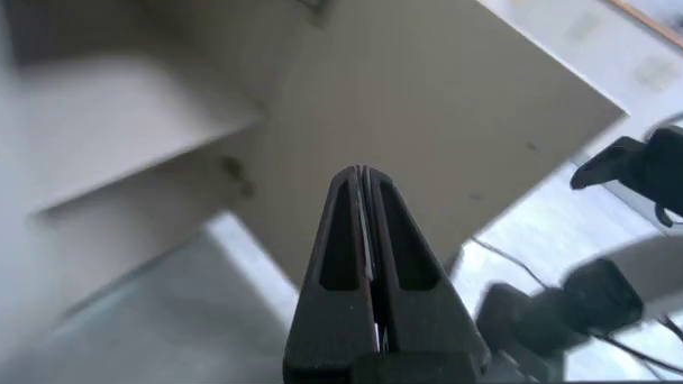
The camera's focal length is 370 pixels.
Point (249, 305) further away than point (476, 210)? (yes/no) yes
Say the depth of point (210, 334). Report lengths in mm. 769 mm
Based on this photo, what's the distance between point (89, 60) and point (485, 43)? Report lengths in mm. 575 mm
distance point (249, 305) and point (571, 319)
Report lengths in mm. 646 mm
Estimate depth: point (485, 43). Report lengths in mm. 424 mm
distance camera point (571, 319)
Report lengths in mm. 450 mm
